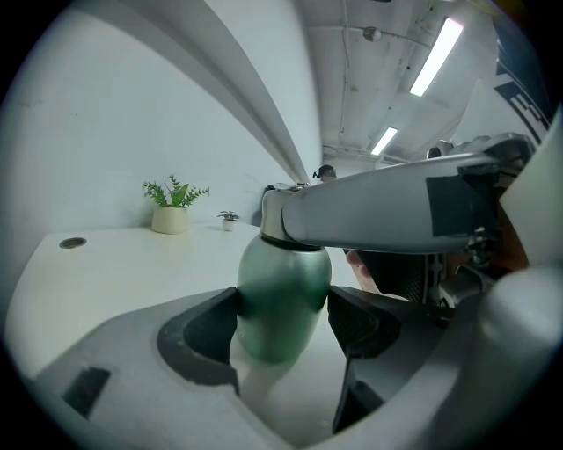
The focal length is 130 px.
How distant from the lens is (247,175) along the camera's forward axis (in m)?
0.838

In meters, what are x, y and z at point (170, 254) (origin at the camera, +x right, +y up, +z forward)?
(-0.227, -0.062, 0.222)

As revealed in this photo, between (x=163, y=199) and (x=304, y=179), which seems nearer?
(x=163, y=199)

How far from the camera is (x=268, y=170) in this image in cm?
110.9

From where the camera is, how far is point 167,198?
335 mm

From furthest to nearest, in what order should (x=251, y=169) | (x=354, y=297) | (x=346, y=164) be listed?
(x=346, y=164) → (x=251, y=169) → (x=354, y=297)

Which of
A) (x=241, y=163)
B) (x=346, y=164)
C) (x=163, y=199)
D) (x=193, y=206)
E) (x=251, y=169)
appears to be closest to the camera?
(x=163, y=199)

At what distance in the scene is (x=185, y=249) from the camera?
265mm

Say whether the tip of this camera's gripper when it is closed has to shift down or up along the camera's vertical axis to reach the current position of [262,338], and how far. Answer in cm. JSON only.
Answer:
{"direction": "down", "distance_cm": 2.5}

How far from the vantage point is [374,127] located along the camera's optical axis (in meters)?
2.369

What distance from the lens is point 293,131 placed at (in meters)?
0.998

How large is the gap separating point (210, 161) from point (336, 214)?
658 mm

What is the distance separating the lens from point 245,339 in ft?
0.265

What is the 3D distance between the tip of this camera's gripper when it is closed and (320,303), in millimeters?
37

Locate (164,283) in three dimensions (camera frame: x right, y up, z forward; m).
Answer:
(-0.164, -0.084, 0.143)

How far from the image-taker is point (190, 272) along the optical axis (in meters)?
0.191

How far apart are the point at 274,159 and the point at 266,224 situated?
1.247 metres

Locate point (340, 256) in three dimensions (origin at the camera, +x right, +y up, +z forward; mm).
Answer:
(219, -117, 453)

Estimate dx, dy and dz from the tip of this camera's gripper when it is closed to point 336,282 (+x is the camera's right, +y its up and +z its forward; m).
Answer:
(0.108, -0.068, 0.142)

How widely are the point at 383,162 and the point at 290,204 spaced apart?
4.960 meters

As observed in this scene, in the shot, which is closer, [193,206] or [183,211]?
[183,211]

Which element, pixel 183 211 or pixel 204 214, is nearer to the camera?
pixel 183 211

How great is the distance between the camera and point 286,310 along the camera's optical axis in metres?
0.068

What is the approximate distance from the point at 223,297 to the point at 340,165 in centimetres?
517.6

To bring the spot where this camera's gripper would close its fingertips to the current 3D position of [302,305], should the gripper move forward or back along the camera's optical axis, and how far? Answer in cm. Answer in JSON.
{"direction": "back", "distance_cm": 4.0}

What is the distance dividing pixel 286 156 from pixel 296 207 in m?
1.528

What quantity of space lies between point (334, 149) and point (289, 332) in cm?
488.7
